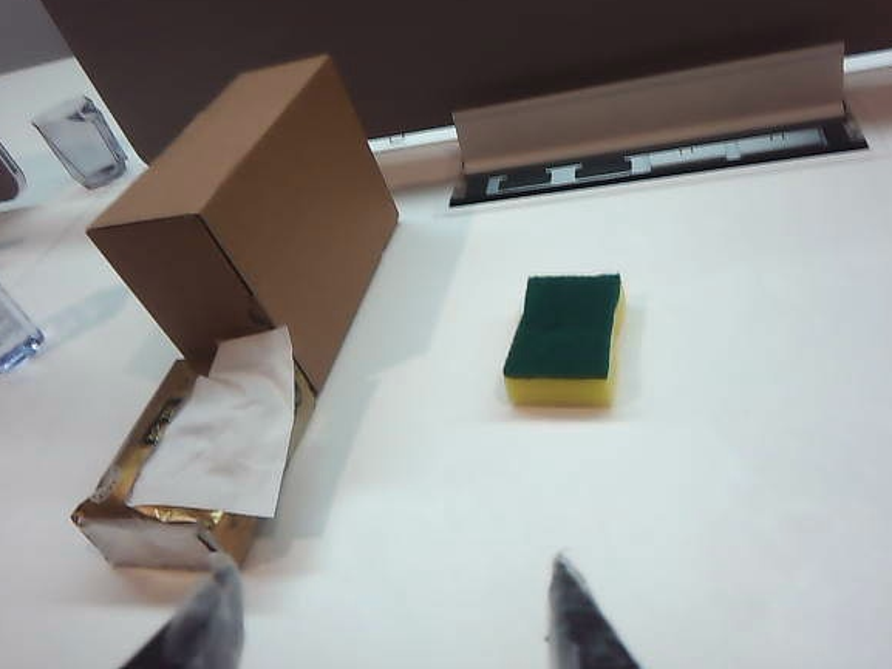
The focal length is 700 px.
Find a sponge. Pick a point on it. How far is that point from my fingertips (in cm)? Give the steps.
Where the fingertips would meet: pixel (399, 569), depth: about 9.6 cm
Sponge: pixel (560, 356), depth: about 46.3 cm
Ahead = object depth - fingertip depth = 46.3 - 9.6 = 36.7 cm
Right of the fingertips: about 7.2 cm
Down from the fingertips: about 0.3 cm
Distance = sqrt(ahead^2 + right^2 + down^2) = sqrt(36.7^2 + 7.2^2 + 0.3^2) = 37.4 cm
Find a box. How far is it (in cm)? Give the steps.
Position in the image: (255, 227)
Edges: (98, 548), (317, 57)
Size in pixels = sqrt((317 - 98)^2 + (548 - 57)^2) = 538 px
Physical size: about 40.0 cm
Depth = focal length * physical size / size in pixels = 700 * 40.0 / 538 = 52.0 cm
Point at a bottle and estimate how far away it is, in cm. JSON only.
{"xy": [3, 337], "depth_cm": 66.8}
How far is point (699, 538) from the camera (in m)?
0.375
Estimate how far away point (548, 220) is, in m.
0.638
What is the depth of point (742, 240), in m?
0.549
